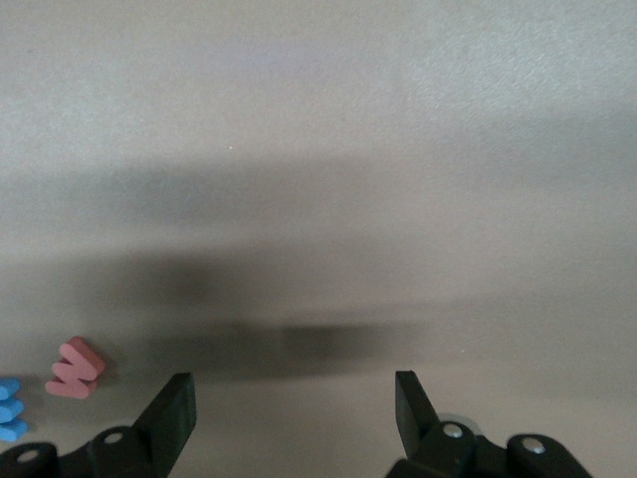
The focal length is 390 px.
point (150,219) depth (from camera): 19.3 cm
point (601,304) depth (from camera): 18.7 cm
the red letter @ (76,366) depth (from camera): 21.1 cm
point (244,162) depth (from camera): 18.2 cm
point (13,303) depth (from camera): 21.2 cm
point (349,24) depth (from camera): 16.3 cm
